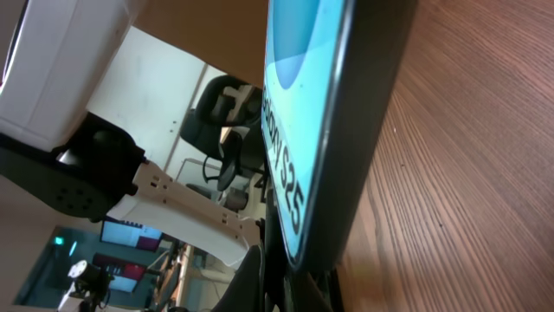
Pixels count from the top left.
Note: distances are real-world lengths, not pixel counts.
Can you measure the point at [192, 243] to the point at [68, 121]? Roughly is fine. approx. 20 centimeters
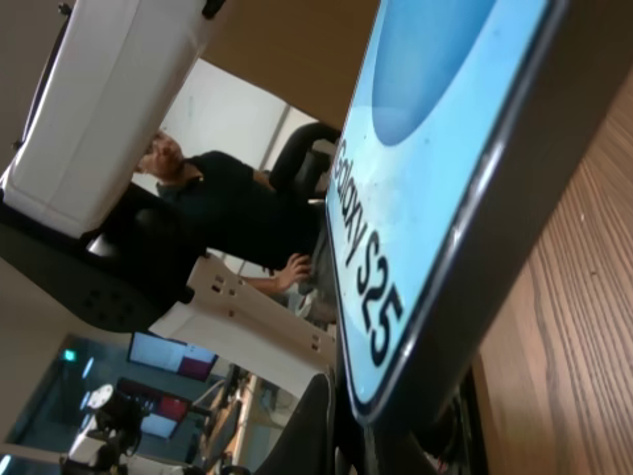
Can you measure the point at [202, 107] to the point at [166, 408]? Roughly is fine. approx. 185 centimeters
